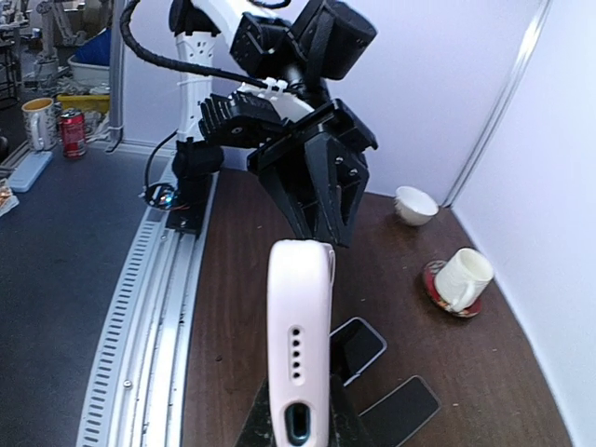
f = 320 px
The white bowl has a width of 5 inches.
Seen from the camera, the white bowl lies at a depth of 31 inches.
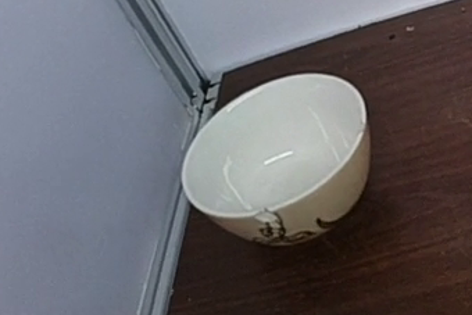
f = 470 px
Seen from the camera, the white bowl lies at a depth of 13 inches.
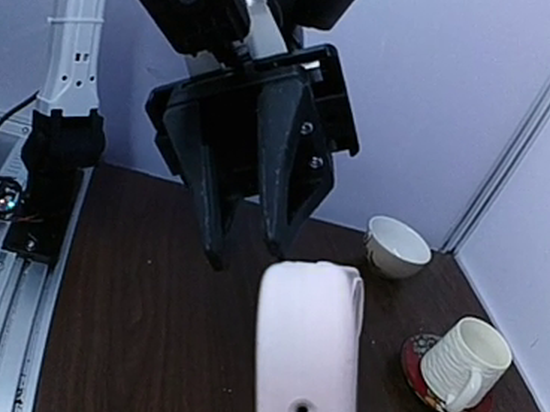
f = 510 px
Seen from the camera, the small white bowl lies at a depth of 33 inches.
